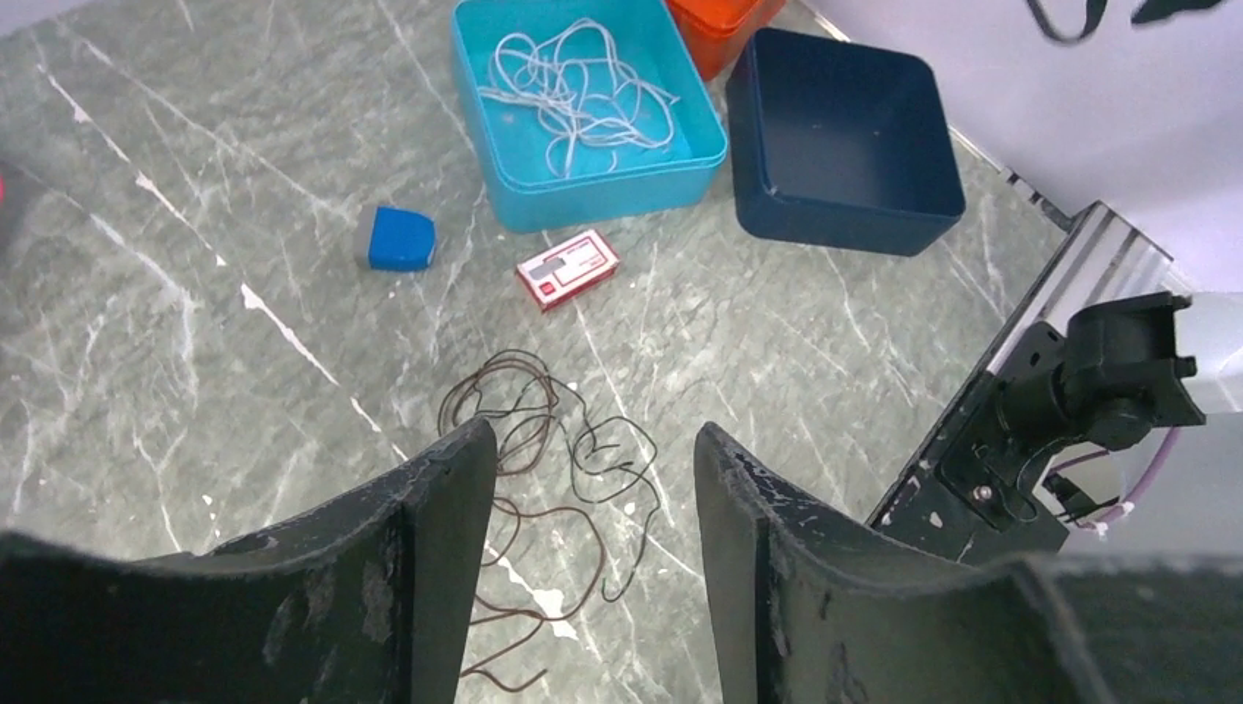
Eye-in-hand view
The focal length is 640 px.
object width the small red-and-white box: 40 millimeters.
the blue block located at (x=395, y=241) compared to the dark blue bin located at (x=847, y=182), nearer: The blue block.
line length the teal bin located at (x=658, y=179) to the dark blue bin located at (x=847, y=182): 210 millimeters.
